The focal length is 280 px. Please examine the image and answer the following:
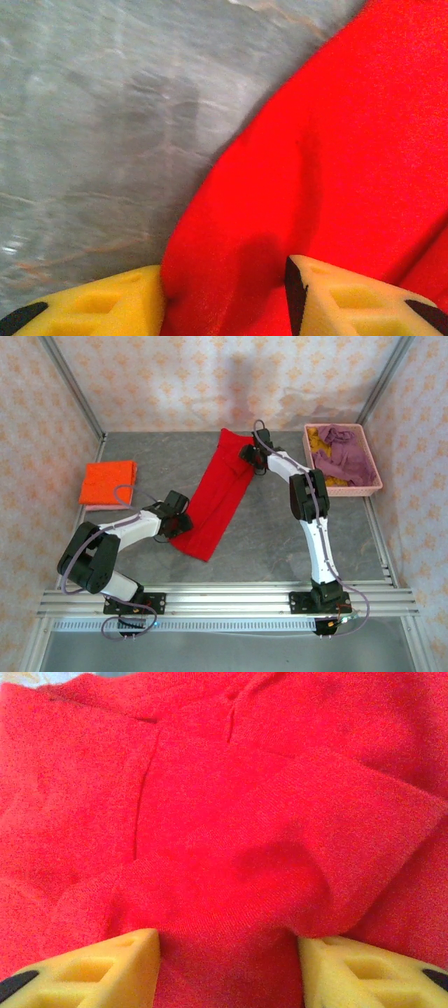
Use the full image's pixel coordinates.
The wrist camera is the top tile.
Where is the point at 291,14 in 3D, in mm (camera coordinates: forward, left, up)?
(88, -23, 50)

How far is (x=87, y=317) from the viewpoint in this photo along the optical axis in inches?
2.34

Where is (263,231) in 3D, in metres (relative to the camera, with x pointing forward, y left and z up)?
(0.095, -0.015, -0.022)

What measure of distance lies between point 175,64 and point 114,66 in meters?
0.017

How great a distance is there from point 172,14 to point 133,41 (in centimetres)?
1.4

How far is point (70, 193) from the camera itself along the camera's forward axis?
82mm

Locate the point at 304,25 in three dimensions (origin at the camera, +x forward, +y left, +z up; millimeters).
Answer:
(90, -27, 47)

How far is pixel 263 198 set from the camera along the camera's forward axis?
3.69 inches

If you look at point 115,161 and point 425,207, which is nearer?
point 115,161

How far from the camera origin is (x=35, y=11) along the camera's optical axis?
0.072 meters

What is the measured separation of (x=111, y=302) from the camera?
0.234 feet

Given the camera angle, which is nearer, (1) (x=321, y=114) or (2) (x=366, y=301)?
(2) (x=366, y=301)

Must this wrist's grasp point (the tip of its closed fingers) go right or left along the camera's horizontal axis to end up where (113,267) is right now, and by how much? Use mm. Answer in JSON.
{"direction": "left", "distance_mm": 36}

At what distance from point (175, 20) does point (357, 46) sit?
6.2cm

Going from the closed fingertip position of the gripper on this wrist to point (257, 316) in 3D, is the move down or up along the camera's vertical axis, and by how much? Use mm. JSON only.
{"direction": "down", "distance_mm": 20}

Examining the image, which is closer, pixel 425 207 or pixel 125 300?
pixel 125 300

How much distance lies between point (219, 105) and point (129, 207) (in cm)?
4.3

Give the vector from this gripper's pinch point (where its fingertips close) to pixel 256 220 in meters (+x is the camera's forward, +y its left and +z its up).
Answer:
(0.001, -0.011, 0.017)

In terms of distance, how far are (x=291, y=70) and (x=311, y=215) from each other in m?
0.051

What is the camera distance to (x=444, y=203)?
114 millimetres

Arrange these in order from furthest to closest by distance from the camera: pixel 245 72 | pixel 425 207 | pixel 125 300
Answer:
pixel 425 207 > pixel 245 72 > pixel 125 300

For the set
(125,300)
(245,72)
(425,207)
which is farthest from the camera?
(425,207)

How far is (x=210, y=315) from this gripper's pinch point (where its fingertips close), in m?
0.017

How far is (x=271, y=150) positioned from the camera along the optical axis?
9.2 cm

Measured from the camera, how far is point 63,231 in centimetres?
8.4

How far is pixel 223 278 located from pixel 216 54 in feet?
0.240

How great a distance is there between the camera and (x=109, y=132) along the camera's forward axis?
82 mm
